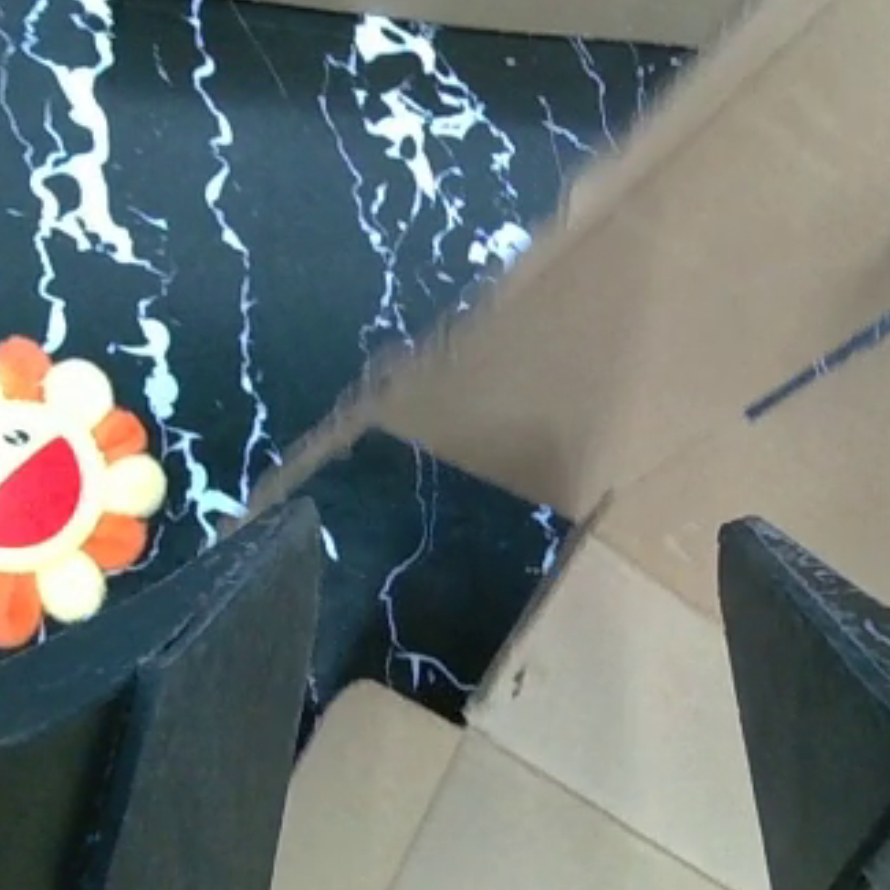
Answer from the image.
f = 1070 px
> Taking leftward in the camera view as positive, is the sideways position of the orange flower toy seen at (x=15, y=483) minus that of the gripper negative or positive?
positive
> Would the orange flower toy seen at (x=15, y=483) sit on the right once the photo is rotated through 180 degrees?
yes
